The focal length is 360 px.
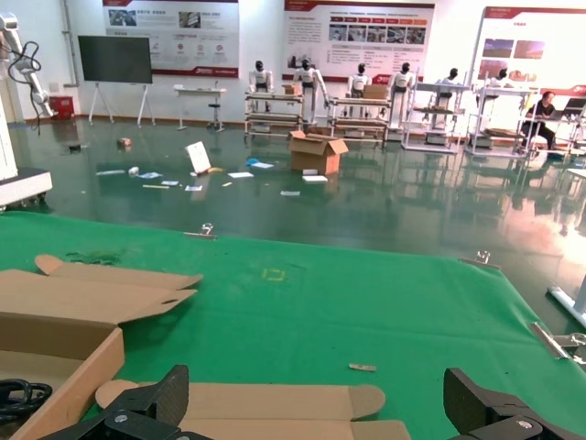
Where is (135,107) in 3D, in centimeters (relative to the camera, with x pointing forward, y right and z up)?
(657.4, -294.8, 211.5)

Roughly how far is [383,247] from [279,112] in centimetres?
388.0

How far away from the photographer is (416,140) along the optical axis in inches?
225.61

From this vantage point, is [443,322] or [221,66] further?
[221,66]

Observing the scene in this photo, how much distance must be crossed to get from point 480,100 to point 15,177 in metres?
5.64

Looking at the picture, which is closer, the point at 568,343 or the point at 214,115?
the point at 568,343

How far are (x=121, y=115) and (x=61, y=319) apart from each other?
7267 millimetres

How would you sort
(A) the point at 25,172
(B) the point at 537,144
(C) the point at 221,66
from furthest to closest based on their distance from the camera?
1. (C) the point at 221,66
2. (B) the point at 537,144
3. (A) the point at 25,172

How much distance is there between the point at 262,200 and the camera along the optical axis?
3.51 meters

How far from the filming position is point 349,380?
429 mm

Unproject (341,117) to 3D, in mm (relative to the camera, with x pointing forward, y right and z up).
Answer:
(5625, 723, 1640)

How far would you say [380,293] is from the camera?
61.6cm

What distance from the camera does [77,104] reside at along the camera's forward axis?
6.73m

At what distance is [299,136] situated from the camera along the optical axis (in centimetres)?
422.9

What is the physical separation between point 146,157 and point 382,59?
3.94m

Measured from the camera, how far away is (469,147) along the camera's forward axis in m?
5.50

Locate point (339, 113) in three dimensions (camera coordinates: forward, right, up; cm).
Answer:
(577.1, 71.3, 175.6)

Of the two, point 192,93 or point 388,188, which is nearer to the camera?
point 388,188

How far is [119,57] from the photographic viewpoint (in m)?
6.28

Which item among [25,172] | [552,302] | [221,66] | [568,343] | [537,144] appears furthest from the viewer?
[221,66]

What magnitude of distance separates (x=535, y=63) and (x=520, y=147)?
3.923ft

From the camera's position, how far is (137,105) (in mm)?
6556

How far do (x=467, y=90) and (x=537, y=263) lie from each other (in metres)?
3.56
